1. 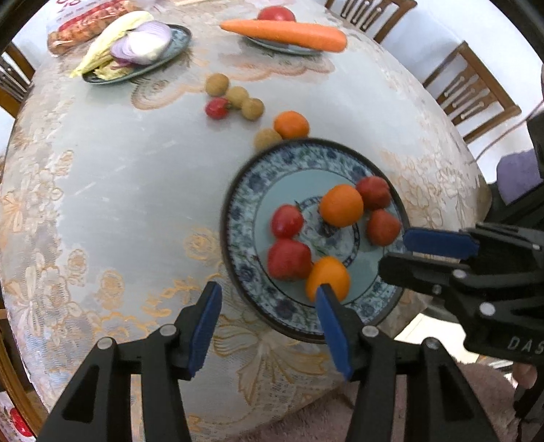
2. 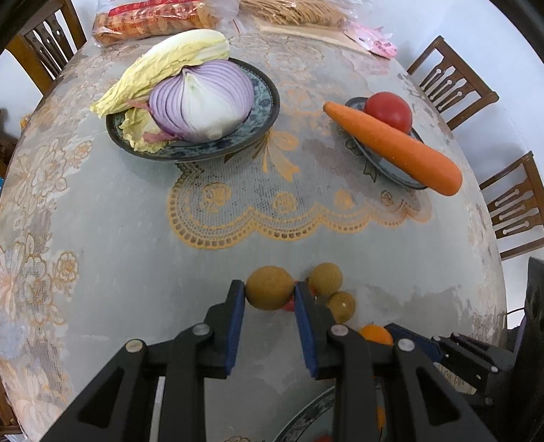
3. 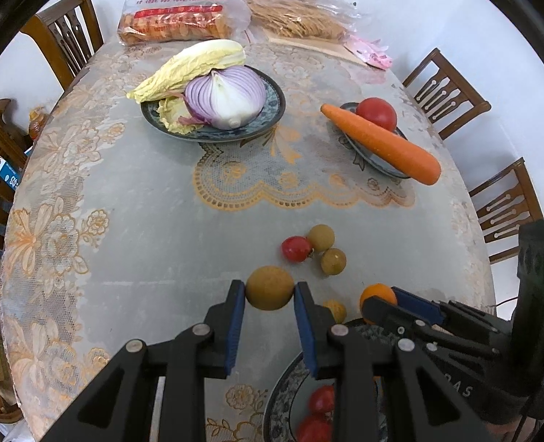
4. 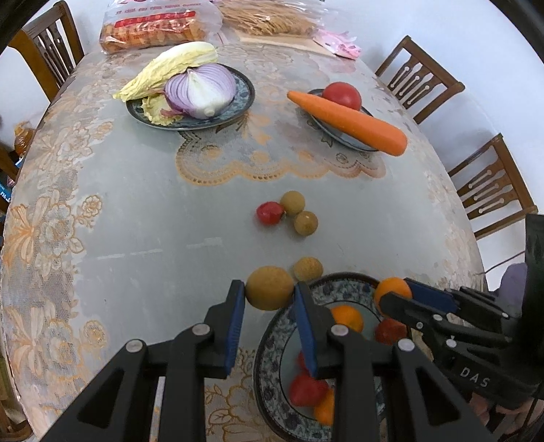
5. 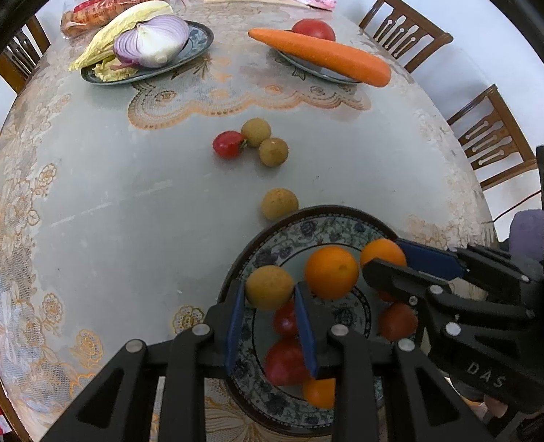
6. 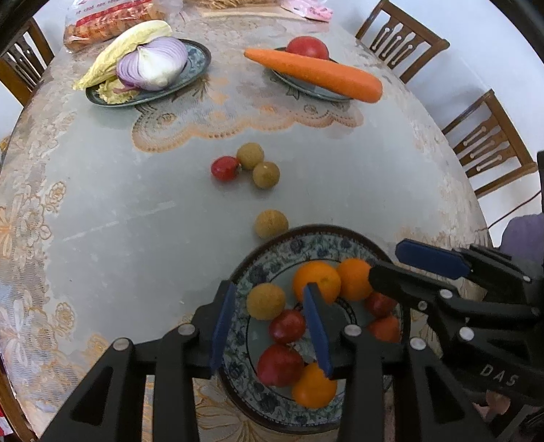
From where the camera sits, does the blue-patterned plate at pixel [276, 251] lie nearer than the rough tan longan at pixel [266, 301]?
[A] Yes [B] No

[B] No

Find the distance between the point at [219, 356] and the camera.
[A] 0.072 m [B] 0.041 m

[A] 0.072 m

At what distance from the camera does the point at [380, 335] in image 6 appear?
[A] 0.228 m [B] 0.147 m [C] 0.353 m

[B] 0.147 m

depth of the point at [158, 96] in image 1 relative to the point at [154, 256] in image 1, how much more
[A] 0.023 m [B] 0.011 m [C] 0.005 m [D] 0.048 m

[D] 0.048 m

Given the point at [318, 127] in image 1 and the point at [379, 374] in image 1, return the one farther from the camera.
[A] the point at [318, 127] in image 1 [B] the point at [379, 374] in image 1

[A] the point at [318, 127] in image 1

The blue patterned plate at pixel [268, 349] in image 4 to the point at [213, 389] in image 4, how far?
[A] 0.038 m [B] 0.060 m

[B] 0.060 m

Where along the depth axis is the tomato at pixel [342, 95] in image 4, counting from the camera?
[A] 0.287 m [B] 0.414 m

[A] 0.287 m

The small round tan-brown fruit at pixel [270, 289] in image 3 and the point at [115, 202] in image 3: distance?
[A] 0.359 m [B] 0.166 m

[B] 0.166 m

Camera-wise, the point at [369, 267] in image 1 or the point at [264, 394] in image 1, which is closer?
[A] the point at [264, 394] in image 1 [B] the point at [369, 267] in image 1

[A] the point at [264, 394] in image 1

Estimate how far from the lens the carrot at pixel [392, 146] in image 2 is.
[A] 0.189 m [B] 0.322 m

[A] 0.189 m

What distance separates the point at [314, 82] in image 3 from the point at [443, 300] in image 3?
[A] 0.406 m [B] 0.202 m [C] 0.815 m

[A] 0.406 m

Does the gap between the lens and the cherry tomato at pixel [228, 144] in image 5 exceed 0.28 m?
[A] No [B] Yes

[A] No

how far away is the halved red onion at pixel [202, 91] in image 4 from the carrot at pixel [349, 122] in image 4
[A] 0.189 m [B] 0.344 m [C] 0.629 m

[A] 0.189 m

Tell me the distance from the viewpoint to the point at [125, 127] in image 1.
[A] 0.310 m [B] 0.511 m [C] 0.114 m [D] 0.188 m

[D] 0.188 m

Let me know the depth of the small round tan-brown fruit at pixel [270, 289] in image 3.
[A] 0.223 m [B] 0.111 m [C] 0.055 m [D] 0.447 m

[B] 0.111 m

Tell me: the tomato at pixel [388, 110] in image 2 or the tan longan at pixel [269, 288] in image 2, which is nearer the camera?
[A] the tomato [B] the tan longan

[B] the tan longan

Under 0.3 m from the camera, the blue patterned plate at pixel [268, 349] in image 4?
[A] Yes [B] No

[A] Yes

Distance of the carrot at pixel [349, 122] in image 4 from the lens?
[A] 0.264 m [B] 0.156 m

[A] 0.264 m

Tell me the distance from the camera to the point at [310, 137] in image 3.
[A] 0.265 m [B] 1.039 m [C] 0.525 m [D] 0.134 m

[A] 0.265 m

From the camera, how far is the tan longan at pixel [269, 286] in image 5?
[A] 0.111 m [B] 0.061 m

[A] 0.111 m

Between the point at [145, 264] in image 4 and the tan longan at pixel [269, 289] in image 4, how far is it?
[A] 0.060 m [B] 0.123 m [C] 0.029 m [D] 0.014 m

[B] 0.123 m

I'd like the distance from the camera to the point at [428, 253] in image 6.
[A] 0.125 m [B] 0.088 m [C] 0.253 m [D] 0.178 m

[A] 0.125 m

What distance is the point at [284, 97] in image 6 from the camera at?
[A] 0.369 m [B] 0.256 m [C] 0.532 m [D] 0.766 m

[B] 0.256 m

